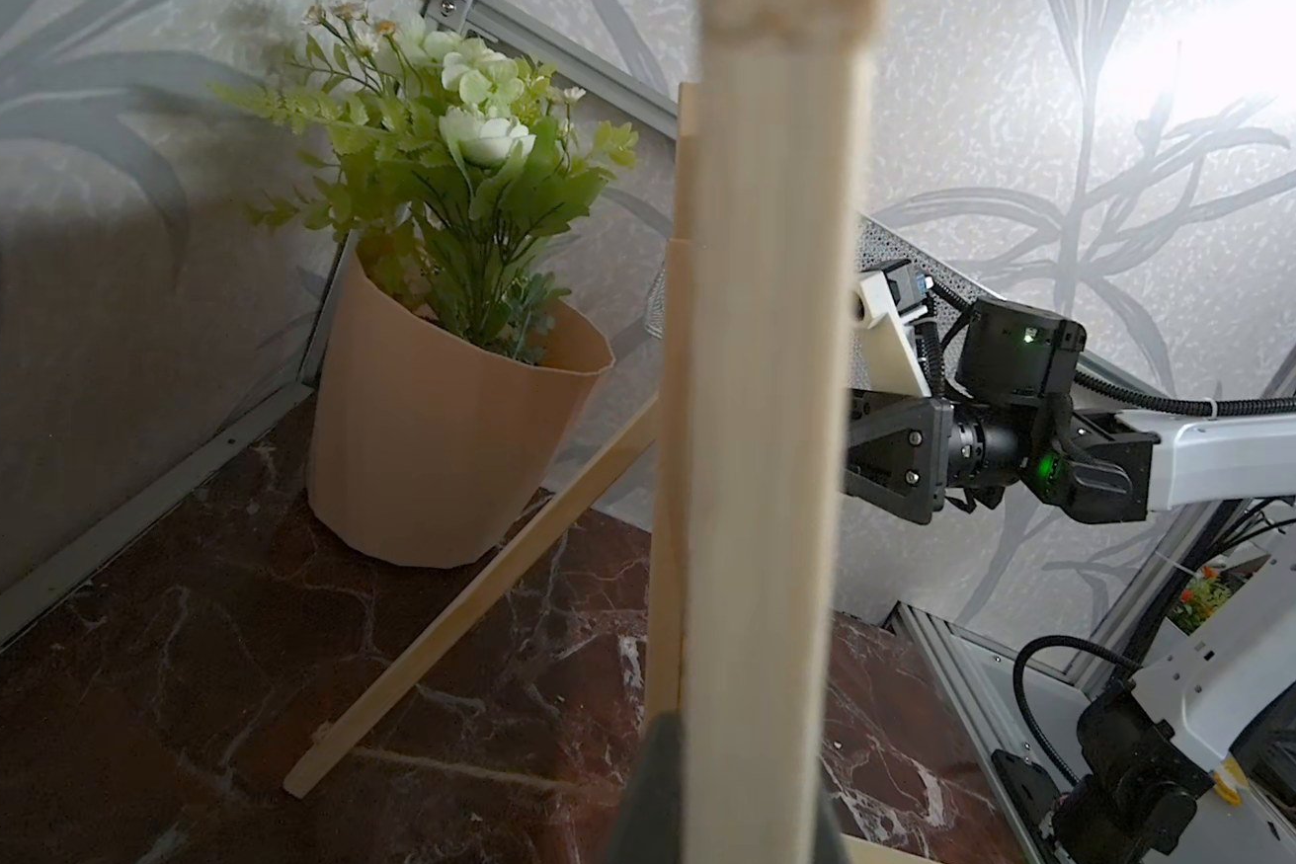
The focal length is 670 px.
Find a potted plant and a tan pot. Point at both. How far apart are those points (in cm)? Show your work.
Potted plant: at (467, 362), depth ≈ 41.9 cm
Tan pot: at (442, 425), depth ≈ 43.6 cm
Offset across the image ≈ 4.5 cm
Depth offset = 43.6 - 41.9 = 1.7 cm
Total distance = sqrt(offset across the image^2 + depth offset^2) = sqrt(4.5^2 + 1.7^2) = 4.8 cm
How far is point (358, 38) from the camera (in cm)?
37.9
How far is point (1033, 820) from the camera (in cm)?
59.4
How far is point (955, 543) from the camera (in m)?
0.856
